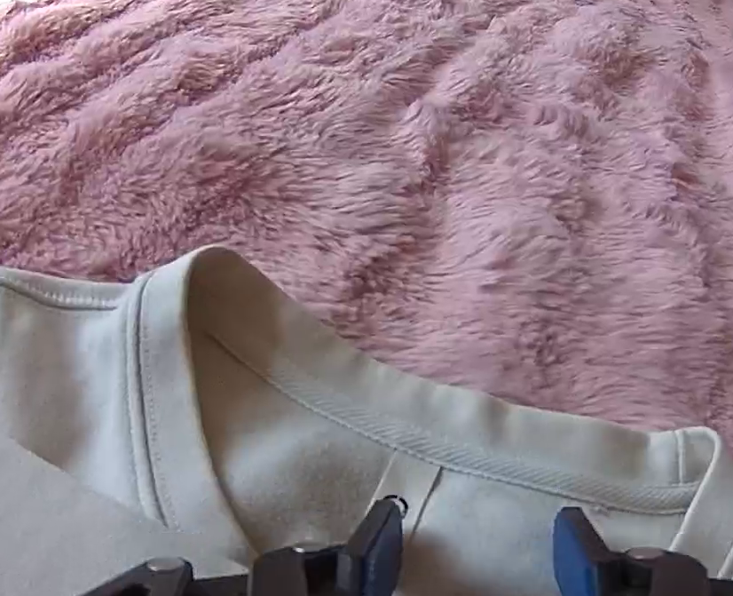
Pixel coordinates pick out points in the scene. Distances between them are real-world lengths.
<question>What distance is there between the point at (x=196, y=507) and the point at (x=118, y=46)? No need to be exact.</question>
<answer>291 millimetres</answer>
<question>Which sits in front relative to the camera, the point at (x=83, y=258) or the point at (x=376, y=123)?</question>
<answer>the point at (x=83, y=258)</answer>
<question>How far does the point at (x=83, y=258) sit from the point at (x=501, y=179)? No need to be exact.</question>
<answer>181 millimetres</answer>
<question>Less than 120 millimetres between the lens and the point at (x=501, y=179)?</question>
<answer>nope</answer>
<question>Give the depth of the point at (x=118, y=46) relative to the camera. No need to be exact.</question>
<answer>347 millimetres</answer>
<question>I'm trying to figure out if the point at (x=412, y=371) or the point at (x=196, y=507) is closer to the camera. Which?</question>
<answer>the point at (x=196, y=507)</answer>
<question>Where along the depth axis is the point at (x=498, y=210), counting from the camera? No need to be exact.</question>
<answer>276 millimetres</answer>
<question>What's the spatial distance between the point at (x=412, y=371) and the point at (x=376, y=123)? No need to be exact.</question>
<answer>158 millimetres</answer>
